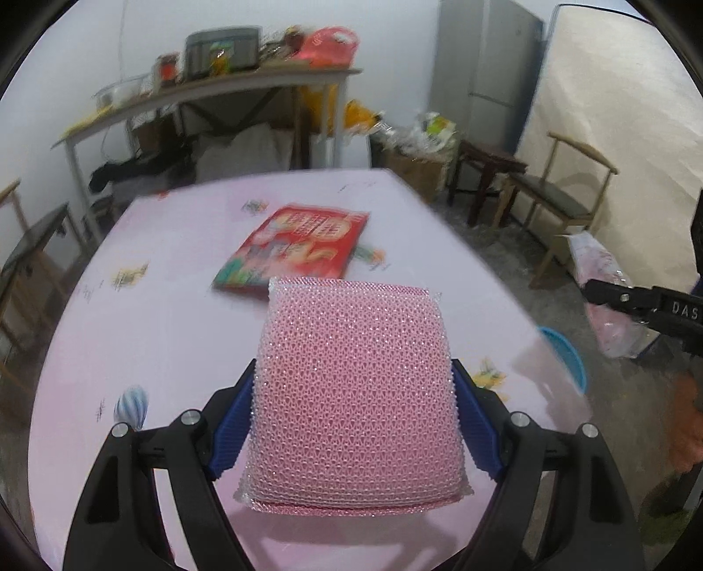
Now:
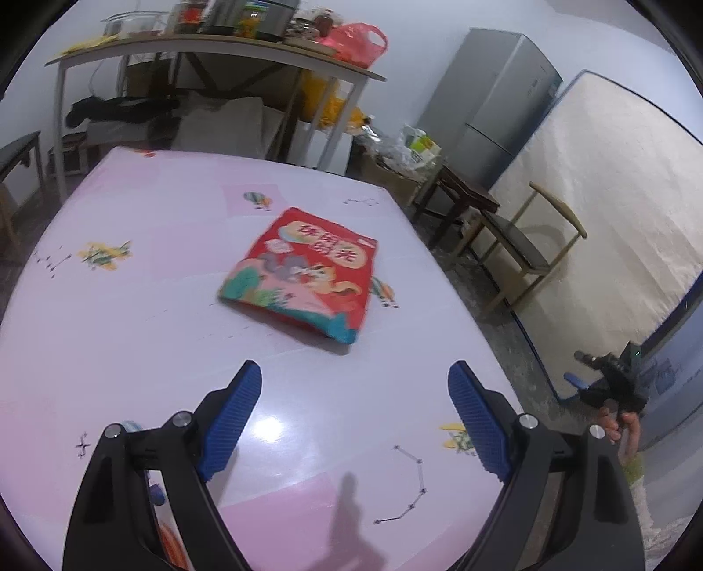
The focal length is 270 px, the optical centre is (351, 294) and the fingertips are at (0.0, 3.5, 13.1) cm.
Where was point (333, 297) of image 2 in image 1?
[306, 265]
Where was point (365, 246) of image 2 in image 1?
[352, 219]
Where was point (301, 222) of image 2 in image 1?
[291, 213]
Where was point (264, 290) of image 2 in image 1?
[243, 272]
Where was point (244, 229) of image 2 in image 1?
[241, 231]
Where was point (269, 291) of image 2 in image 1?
[247, 271]
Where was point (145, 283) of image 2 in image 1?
[158, 288]
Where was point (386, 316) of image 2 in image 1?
[371, 276]
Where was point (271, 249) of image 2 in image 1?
[257, 240]
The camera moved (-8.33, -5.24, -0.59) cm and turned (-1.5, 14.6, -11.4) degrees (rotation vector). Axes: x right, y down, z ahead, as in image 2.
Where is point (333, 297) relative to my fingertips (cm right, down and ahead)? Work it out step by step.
Match in image 1: (306, 265)
Lens distortion: small
Without the rotation = (306, 265) rotated by (1.5, -14.6, 11.4) degrees = (239, 239)
Disparity in x = 239 − 333 = -94 px
Pixels from centre = 239 − 351 = -112 px
Depth = (focal length × move right − pixels from centre × move ahead) / disparity = (270 × (-8.33) − (-112) × (-0.59)) / (-94) = (-2249.1 − 66.08) / (-94) = -2315.18 / (-94) = 24.6 cm
Right of the camera = (x − centre x) × depth / focal length = (333 − 351) × 24.6 / 270 = -1.6 cm
Down from the camera = (y − centre y) × depth / focal length = (297 − 294) × 24.6 / 270 = 0.3 cm
From the fingertips = (right, down, depth) − fingertips = (-1.6, 0.3, 24.6) − (0.0, 3.5, 13.1) = (-1.6, -3.2, 11.5) cm
Between the fingers? no
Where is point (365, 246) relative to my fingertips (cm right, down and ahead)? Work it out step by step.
Match in image 1: (352, 219)
Lens distortion: small
Without the rotation = (352, 219) rotated by (1.5, -14.6, 11.4) degrees = (298, 204)
Disparity in x = 298 − 365 = -67 px
Pixels from centre = 298 − 351 = -53 px
Depth = (focal length × move right − pixels from centre × move ahead) / disparity = (270 × (-8.33) − (-53) × (-0.59)) / (-67) = (-2249.1 − 31.27) / (-67) = -2280.37 / (-67) = 34.0 cm
Right of the camera = (x − centre x) × depth / focal length = (365 − 351) × 34.0 / 270 = 1.8 cm
Down from the camera = (y − centre y) × depth / focal length = (246 − 294) × 34.0 / 270 = -6.0 cm
From the fingertips = (right, down, depth) − fingertips = (1.8, -6.0, 34.0) − (0.0, 3.5, 13.1) = (1.8, -9.5, 20.9) cm
Between the fingers? no
